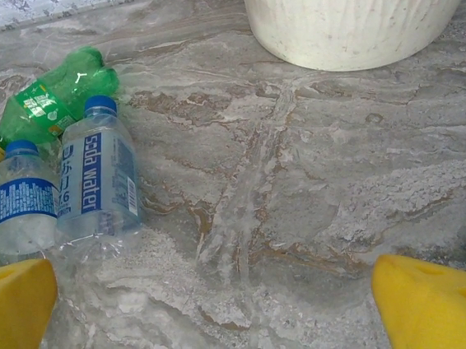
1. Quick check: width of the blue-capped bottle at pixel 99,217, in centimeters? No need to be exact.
Approx. 6 centimeters.
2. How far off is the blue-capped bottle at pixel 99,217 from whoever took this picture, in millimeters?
Approx. 235 millimeters.
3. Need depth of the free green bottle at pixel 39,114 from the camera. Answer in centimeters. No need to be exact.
Approx. 33 centimeters.
